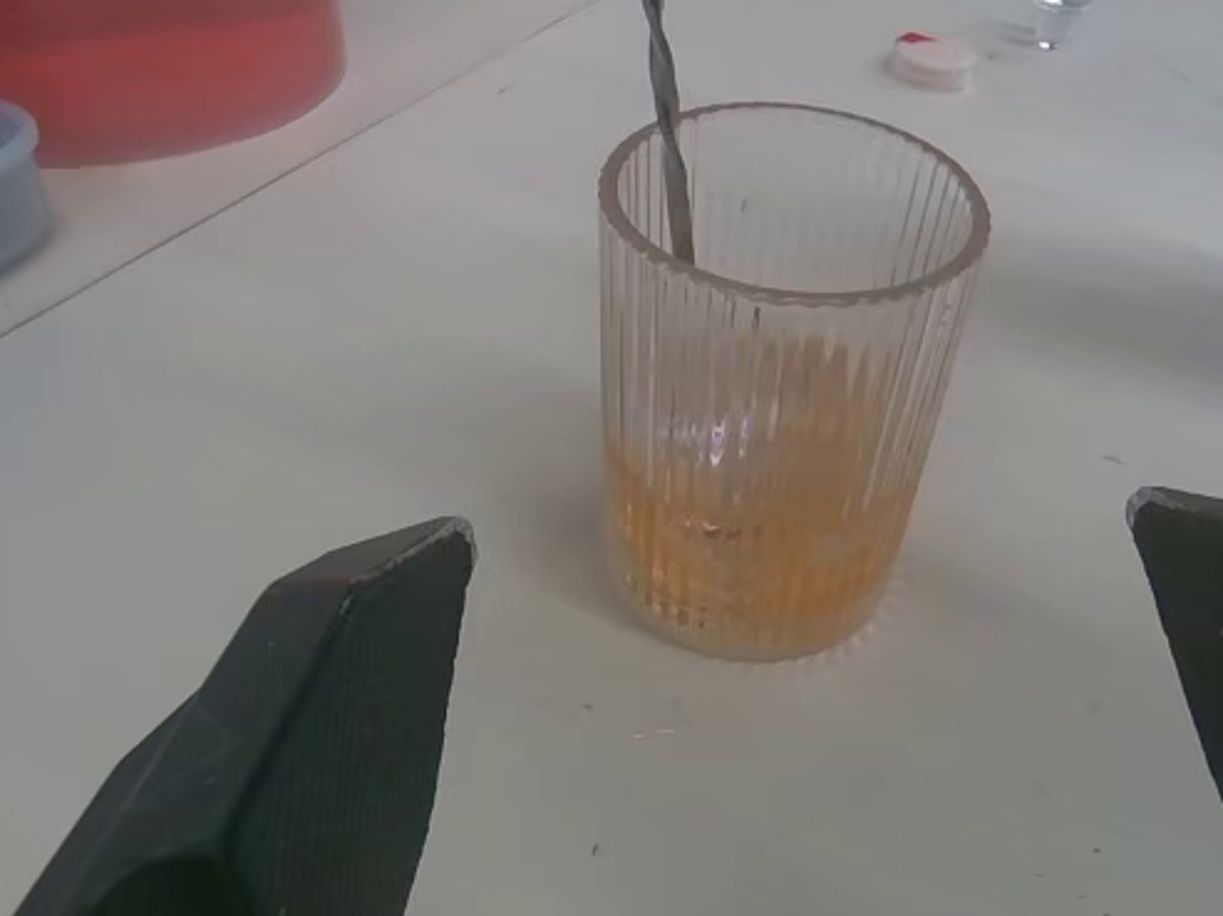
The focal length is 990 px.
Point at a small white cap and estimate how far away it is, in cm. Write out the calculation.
Location: (938, 63)
Endpoints: (891, 55), (972, 68)
Apparent size = √((972 − 891)² + (68 − 55)²) = 82 px
Real size ≈ 3.5 cm
Distance from the camera = focal length × real size / apparent size = 990 × 3.5 / 82 = 42.3 cm
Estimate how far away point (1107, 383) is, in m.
0.275
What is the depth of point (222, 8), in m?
0.327
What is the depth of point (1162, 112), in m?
0.414
